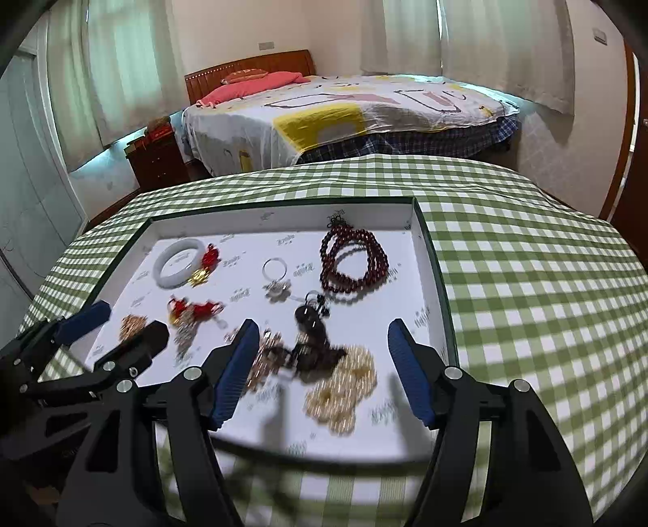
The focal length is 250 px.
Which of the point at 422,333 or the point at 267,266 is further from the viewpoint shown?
the point at 267,266

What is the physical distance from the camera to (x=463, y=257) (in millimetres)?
208

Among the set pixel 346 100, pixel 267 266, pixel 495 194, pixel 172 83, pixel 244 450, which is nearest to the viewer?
pixel 244 450

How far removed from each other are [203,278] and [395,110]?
62.9cm

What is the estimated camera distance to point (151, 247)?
0.921 ft

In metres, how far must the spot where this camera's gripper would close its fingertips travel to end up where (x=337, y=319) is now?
0.050

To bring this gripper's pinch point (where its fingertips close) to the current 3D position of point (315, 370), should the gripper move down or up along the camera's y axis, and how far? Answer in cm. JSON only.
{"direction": "down", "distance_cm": 3.5}

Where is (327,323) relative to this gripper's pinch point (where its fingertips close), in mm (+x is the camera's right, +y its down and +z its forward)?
(1, 9, 48)

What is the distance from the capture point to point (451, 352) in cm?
11.7

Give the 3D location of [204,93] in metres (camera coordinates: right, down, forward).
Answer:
(-1.130, -1.578, 1.760)

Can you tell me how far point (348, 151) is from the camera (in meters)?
0.546

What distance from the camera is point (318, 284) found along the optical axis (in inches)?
8.06

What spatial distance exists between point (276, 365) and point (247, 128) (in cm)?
58.7

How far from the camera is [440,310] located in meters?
0.143

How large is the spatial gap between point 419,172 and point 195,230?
346mm

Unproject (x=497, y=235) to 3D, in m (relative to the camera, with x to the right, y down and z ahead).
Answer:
(0.189, -0.027, 0.223)

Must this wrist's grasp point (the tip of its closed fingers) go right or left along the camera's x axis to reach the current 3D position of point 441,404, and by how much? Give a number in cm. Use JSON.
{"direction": "right", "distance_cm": 3.6}

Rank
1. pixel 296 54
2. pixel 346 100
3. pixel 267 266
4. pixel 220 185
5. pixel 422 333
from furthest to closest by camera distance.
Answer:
pixel 296 54 > pixel 346 100 > pixel 220 185 > pixel 267 266 > pixel 422 333

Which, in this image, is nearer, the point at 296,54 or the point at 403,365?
the point at 403,365

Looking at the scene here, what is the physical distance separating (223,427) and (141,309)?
0.161 meters

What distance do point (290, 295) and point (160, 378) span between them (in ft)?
0.432

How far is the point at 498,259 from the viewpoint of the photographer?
0.655 feet

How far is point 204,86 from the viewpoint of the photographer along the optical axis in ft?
5.667

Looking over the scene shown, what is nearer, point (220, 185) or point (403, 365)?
point (403, 365)

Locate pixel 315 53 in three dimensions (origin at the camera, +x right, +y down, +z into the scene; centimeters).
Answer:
(-9.2, -229.0, 204.6)

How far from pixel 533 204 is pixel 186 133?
7.521 ft

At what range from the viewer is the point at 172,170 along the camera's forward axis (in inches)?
68.99
